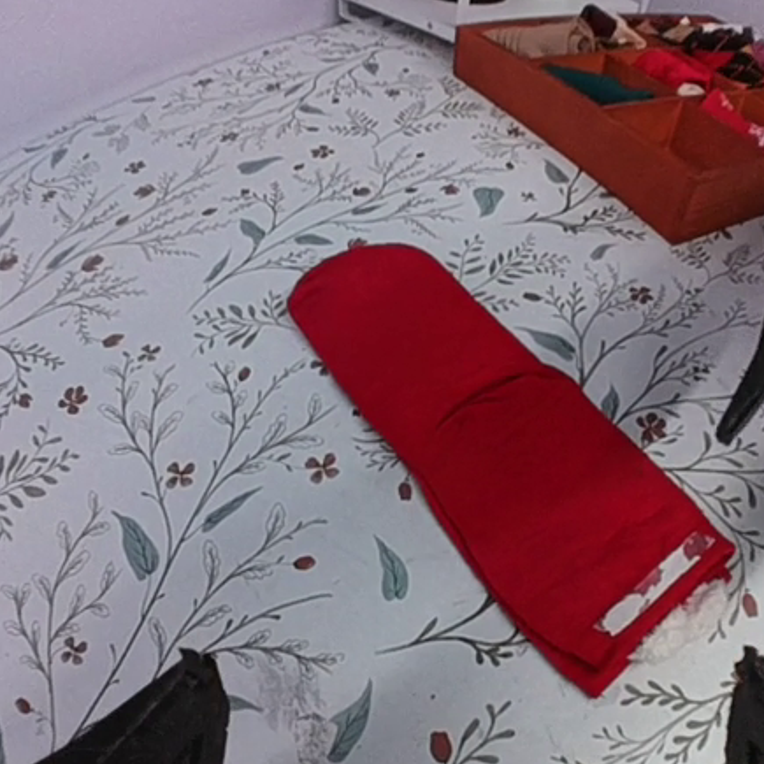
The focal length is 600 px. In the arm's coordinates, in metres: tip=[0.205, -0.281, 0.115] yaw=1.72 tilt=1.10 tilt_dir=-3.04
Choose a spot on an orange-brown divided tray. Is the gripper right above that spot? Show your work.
Orange-brown divided tray: pixel (694, 176)
Spot straight below the gripper: (444, 744)
Error right in the picture ≈ 0.132 m
Error up in the picture ≈ 0.274 m
Picture right, in the arm's axes = (cos(yaw), sin(yaw)) = (cos(1.72), sin(1.72)) = (-0.149, 0.989)
Picture up, in the arm's axes = (-sin(yaw), cos(yaw)) = (-0.989, -0.149)
Move = error right * picture right + error up * picture up = 0.132 * (-0.149, 0.989) + 0.274 * (-0.989, -0.149) = (-0.291, 0.090) m
Goal = tip + move = (0.205, -0.281) + (-0.291, 0.090) = (-0.086, -0.191) m
Distance to move = sqrt((-0.291)^2 + 0.090^2) = 0.305 m
Lined up (within 0.02 m)? 0.305 >= 0.02, so no
